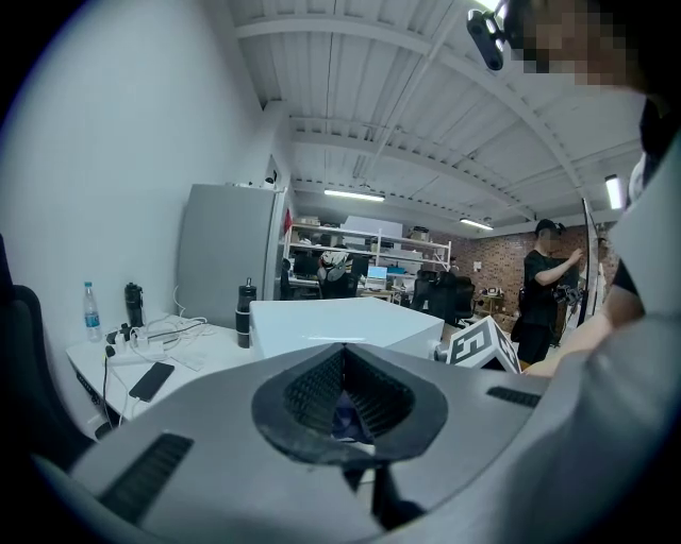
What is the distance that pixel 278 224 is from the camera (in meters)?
0.794

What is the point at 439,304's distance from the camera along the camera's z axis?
1.576 m

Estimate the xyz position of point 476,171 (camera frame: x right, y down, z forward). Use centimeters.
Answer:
(225.5, -160.8, 200.2)

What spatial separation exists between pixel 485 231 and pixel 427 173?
3.221 meters

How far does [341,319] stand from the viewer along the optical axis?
1.190ft

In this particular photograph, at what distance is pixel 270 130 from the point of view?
49.98 inches

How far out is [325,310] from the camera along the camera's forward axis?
41.1 cm

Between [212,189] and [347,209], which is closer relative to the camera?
[212,189]

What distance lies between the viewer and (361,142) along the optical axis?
1938mm

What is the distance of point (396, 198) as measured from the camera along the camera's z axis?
365.8cm

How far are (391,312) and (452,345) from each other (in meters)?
0.292

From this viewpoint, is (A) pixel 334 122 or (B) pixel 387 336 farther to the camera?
(A) pixel 334 122

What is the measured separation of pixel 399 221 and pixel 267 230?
396.9 centimetres

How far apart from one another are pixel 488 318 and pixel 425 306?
2790 millimetres

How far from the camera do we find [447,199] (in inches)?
127.70

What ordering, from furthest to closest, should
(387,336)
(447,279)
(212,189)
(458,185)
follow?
(458,185)
(447,279)
(212,189)
(387,336)

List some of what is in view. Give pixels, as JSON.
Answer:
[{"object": "person", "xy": [548, 282]}]

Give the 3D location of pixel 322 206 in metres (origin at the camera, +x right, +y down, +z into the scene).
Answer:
(-0.470, -1.481, 3.797)
